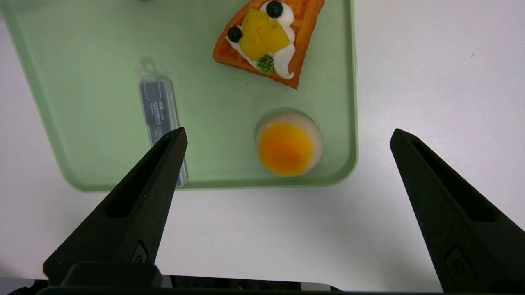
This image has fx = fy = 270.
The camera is 28 cm above the table.
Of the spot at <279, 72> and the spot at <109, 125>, the spot at <109, 125> is lower.
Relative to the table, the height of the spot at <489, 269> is 22 cm.
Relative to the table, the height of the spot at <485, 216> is 21 cm.
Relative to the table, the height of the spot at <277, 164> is 3 cm.
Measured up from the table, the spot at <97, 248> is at 24 cm.
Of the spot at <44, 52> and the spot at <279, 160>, the spot at <279, 160> is higher.
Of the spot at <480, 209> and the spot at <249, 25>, the spot at <480, 209> is higher.
